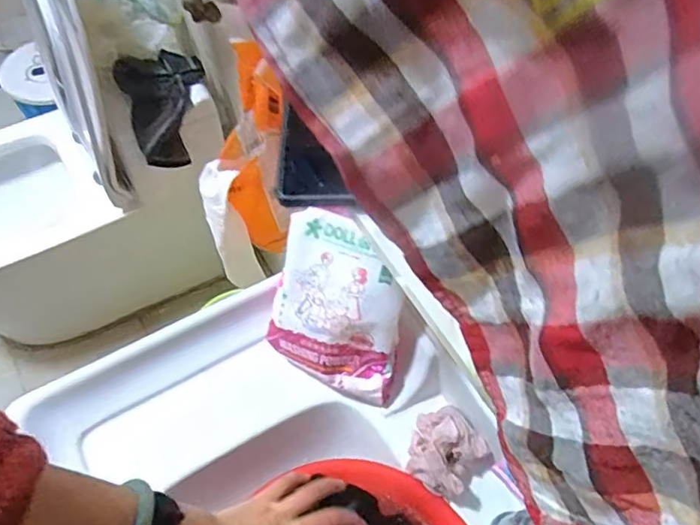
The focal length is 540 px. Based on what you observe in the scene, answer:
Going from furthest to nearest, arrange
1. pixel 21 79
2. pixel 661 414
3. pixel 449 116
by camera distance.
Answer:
pixel 21 79 → pixel 449 116 → pixel 661 414

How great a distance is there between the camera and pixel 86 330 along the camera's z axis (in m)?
1.384

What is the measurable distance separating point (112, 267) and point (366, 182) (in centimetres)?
113.1

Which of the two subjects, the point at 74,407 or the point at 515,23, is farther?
the point at 74,407

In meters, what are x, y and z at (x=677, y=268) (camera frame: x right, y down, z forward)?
(0.088, 0.002, 0.142)

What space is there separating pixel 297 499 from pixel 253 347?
0.742ft

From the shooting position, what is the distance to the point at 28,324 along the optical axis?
4.245 ft

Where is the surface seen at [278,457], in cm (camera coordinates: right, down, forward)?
(-8.7, 23.7, 65.7)

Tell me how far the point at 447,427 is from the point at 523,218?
46.2cm

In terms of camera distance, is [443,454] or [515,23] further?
[443,454]

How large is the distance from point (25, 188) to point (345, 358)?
3.231 feet

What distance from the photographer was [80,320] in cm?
134.8

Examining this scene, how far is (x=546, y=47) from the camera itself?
0.167 meters

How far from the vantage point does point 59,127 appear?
121.2 centimetres

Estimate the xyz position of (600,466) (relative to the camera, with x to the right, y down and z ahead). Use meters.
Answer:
(0.091, 0.074, 0.192)

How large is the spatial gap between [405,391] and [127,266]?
2.750ft

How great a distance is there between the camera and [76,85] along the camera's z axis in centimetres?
94.3

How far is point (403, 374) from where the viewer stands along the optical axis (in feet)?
2.112

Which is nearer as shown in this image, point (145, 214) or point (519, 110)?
point (519, 110)

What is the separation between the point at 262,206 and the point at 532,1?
723 mm

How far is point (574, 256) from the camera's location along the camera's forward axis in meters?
0.183

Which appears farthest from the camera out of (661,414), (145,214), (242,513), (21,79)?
(21,79)

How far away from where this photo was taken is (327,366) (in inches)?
25.09
